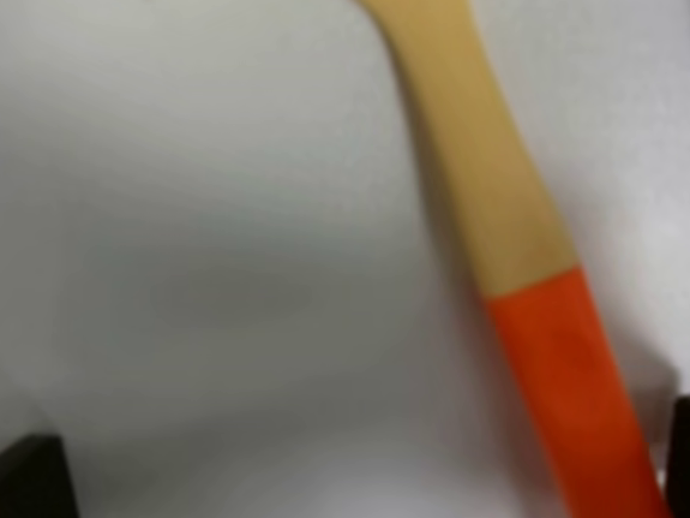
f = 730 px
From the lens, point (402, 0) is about 10.1 cm away.
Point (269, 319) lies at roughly 11.3 cm from the camera.
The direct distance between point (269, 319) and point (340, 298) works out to 1.2 cm.
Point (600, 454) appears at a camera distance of 11.0 cm.
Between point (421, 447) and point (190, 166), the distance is 5.9 cm.
